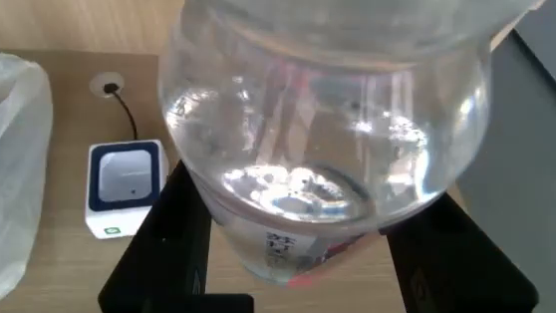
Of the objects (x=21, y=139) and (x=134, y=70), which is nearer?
(x=21, y=139)

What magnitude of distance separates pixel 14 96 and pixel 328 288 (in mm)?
492

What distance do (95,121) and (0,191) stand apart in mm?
160

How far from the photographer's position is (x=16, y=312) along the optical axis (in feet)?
1.166

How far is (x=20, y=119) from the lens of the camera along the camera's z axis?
0.414 m

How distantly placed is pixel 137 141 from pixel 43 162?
0.133 meters

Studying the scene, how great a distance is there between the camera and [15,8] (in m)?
0.461

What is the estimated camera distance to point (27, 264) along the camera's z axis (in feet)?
1.255

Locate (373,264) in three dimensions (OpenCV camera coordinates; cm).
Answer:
(13.7, 15.5, 47.2)

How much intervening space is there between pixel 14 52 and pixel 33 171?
24.6cm

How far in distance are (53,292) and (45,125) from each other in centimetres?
23.5

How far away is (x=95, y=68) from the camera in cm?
55.6

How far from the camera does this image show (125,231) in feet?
1.386

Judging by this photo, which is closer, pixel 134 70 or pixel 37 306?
pixel 37 306

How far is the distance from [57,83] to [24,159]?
162 mm

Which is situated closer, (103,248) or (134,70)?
(103,248)

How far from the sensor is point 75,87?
52.1 cm

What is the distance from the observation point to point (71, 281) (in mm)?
385

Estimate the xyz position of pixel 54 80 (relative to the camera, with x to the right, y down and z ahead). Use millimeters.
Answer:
(-373, -127, 521)

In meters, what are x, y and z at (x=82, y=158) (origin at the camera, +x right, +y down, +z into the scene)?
(-0.289, 0.004, 0.467)

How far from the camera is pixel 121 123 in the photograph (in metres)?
0.512
